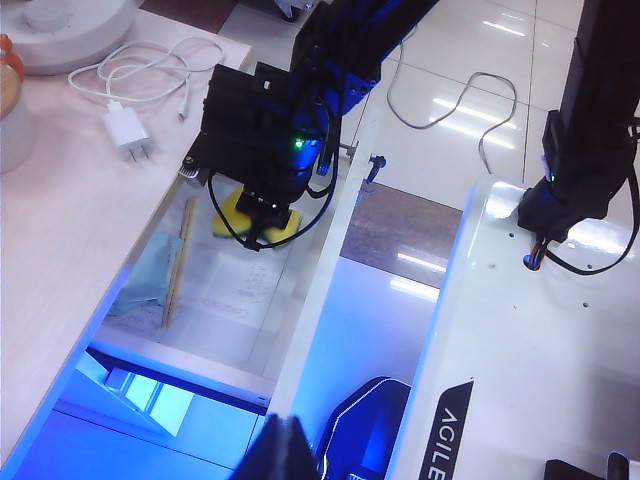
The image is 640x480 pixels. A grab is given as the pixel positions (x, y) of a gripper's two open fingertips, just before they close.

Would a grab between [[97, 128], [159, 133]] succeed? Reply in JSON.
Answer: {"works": true}

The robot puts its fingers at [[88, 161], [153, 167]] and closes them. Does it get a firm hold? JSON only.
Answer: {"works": false, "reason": "slips"}

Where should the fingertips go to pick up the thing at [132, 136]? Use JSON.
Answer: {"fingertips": [[99, 138], [150, 124]]}

